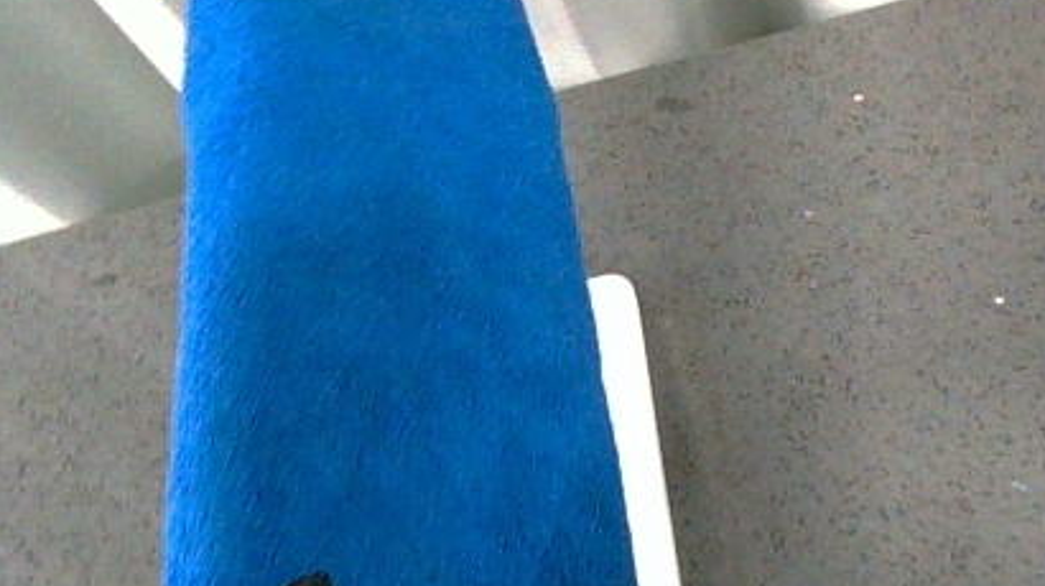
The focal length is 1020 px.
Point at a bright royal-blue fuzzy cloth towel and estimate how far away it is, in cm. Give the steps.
Position in the image: (393, 429)
Edges: (167, 522), (612, 446)
Size in the image = √((612 − 167)² + (522 − 446)²) = 451 px
Actual size ≈ 10.3 cm
Depth = focal length × actual size ÷ size in the image = 1020 × 10.3 ÷ 451 = 23.3 cm
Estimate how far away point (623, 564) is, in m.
0.243
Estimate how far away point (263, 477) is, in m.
0.214
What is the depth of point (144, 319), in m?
0.477
